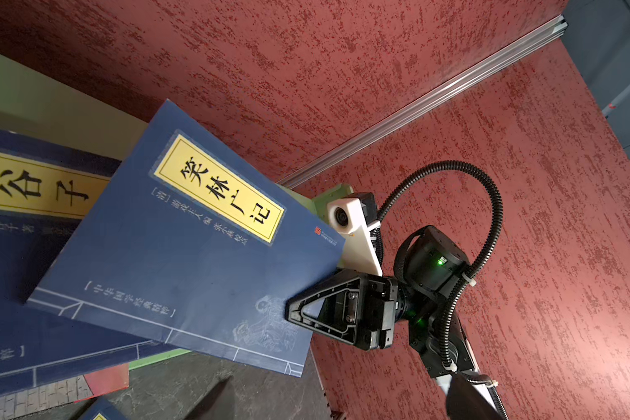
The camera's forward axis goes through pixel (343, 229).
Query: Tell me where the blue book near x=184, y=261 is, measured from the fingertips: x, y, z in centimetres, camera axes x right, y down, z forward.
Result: (-10.4, -3.2, 9.0)
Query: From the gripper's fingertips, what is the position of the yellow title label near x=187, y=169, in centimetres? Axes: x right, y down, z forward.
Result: (-10.3, -8.9, 9.3)
